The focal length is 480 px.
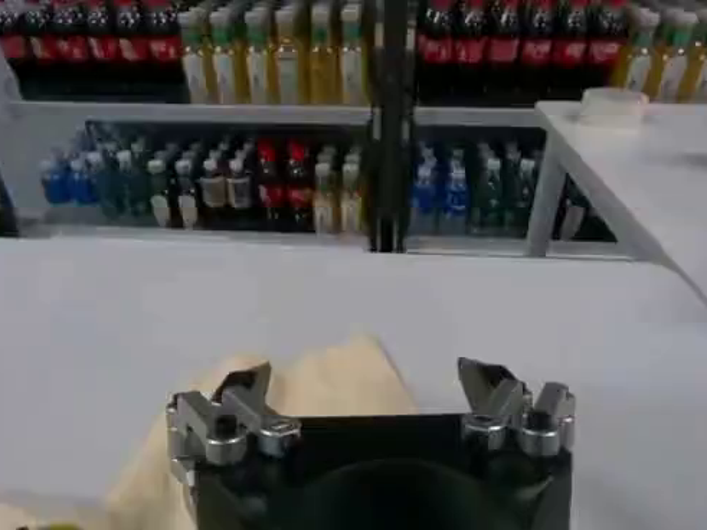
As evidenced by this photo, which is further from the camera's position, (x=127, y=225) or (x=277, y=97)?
(x=127, y=225)

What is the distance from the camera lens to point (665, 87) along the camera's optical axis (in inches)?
40.32

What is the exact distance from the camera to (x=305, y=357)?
1.047ft

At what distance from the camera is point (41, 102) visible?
1.133m

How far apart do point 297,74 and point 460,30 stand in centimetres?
36.5

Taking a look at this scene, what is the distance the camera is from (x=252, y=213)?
1260 mm

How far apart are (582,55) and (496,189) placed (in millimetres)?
331

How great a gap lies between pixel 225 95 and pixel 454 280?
907mm

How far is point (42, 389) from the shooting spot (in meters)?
0.294

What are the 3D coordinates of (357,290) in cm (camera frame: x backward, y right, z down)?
(-38.4, 0.3, 2.0)

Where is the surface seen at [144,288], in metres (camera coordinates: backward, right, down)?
(-0.386, -0.170, 0.019)

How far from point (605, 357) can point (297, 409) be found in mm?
209

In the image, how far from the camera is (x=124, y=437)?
0.870ft

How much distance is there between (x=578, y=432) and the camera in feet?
0.880

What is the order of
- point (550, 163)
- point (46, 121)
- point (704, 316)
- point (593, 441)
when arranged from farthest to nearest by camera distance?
1. point (46, 121)
2. point (550, 163)
3. point (704, 316)
4. point (593, 441)

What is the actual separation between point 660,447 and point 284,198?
1.055 metres

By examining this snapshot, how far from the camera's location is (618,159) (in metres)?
0.654

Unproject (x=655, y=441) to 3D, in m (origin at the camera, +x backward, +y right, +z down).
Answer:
(-0.263, 0.170, 0.099)

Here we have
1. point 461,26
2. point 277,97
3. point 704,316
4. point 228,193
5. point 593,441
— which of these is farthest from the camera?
point 228,193

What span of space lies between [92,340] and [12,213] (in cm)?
113.4

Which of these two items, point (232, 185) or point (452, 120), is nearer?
point (452, 120)

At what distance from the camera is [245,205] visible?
1237mm

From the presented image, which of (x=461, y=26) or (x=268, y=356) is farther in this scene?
(x=461, y=26)
